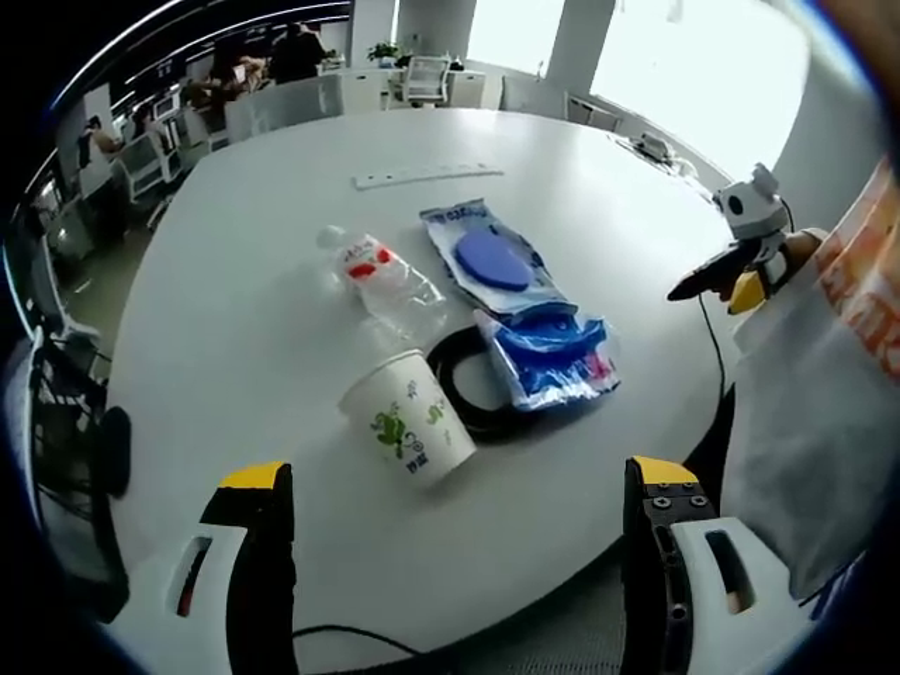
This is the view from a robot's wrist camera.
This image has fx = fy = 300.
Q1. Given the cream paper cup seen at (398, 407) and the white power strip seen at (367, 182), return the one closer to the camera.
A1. cream paper cup

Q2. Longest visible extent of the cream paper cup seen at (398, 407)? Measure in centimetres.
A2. 8.0

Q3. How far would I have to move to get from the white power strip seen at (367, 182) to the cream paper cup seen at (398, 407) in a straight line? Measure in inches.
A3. 16.7

